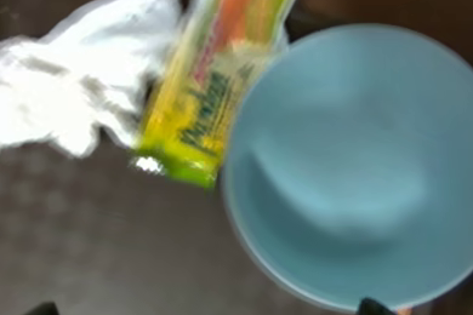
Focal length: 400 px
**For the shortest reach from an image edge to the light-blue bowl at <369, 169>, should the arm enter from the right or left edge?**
Right

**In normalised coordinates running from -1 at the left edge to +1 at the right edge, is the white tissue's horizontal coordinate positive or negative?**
Negative

